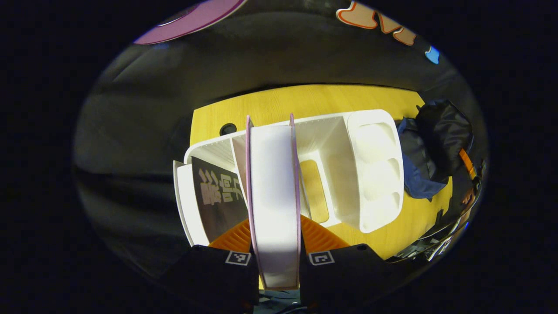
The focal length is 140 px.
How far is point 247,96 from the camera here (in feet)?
1.29

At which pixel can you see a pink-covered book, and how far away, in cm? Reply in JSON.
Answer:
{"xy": [273, 192], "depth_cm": 9.9}

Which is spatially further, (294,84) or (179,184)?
(294,84)

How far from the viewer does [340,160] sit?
24.1cm

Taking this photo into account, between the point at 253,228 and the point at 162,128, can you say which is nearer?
the point at 253,228

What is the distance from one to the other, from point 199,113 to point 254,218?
0.45 metres

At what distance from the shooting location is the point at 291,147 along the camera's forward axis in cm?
10.7

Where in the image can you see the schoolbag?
[436, 148]

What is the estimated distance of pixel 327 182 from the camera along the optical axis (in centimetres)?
34.1

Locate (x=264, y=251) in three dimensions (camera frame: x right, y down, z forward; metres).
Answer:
(-0.012, 0.080, 0.086)

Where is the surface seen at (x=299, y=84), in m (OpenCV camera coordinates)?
(0.067, -0.289, 0.403)

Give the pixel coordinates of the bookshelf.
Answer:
(375, 170)

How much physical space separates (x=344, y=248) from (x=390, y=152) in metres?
0.21

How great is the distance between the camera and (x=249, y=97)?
394 millimetres

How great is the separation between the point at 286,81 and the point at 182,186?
0.42m

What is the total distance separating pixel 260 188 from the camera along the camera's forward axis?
10.0cm

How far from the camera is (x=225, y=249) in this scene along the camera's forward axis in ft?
0.22

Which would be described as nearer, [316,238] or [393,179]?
[316,238]

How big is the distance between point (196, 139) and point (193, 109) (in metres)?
0.14

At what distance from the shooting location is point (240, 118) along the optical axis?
0.38 m
